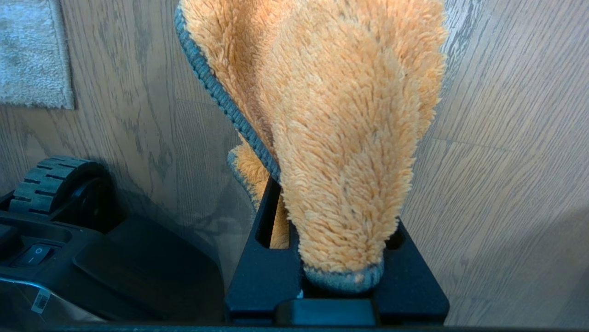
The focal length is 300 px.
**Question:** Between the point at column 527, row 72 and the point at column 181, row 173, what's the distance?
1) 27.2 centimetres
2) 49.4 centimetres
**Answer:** 2)

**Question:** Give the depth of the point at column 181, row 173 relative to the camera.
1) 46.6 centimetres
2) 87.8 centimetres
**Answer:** 1)

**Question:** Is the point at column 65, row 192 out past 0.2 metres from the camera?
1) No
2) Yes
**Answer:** 2)

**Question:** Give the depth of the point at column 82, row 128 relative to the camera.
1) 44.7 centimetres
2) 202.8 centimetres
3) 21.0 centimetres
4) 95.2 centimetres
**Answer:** 1)

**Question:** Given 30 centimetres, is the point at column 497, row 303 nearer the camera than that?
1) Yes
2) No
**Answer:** 2)

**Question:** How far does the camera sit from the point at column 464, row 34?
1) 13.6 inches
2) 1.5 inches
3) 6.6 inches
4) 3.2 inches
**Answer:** 1)

